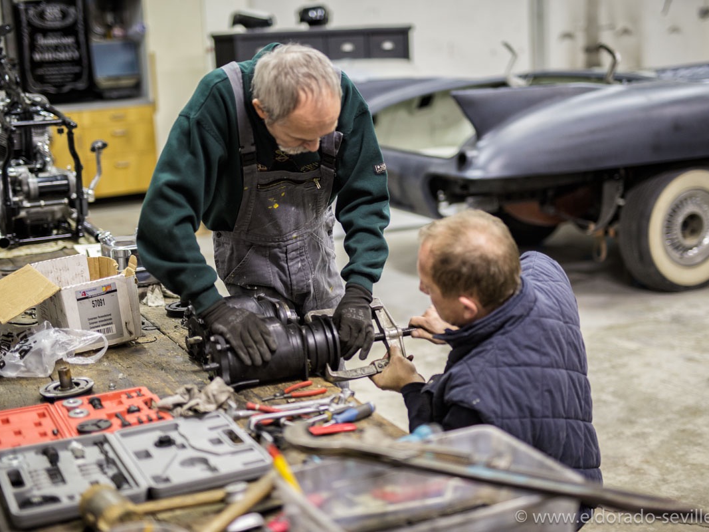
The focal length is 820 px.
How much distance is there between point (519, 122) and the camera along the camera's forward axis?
4482mm

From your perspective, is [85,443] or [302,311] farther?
[302,311]

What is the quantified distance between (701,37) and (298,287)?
9.73 m

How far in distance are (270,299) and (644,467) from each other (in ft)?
5.63

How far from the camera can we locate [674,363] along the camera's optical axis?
3939 mm

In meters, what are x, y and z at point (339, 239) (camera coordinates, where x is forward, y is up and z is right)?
(6.46, 0.21, -0.12)

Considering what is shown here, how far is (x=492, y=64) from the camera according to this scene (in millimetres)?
9741

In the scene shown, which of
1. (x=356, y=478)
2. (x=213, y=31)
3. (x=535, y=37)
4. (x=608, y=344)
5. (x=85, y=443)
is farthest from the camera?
(x=535, y=37)

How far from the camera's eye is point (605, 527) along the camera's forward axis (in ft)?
8.72

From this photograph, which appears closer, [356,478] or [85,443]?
[356,478]

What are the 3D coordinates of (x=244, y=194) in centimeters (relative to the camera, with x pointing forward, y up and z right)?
(222, 19, -30)

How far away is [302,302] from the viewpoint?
241cm

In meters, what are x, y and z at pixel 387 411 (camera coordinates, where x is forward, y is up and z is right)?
(3.59, -0.64, 0.15)

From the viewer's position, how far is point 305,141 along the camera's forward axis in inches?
79.1

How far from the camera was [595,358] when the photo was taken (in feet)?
13.2

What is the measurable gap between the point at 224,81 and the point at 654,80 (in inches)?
156

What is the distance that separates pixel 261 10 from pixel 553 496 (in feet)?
26.9

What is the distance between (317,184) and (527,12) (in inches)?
324

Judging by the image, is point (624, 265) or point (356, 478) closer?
point (356, 478)

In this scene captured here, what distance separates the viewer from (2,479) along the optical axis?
4.78ft

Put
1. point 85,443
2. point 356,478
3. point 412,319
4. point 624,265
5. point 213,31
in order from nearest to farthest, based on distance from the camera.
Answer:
1. point 356,478
2. point 85,443
3. point 412,319
4. point 624,265
5. point 213,31

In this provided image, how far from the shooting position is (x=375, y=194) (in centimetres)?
229

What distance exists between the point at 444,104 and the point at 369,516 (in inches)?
209
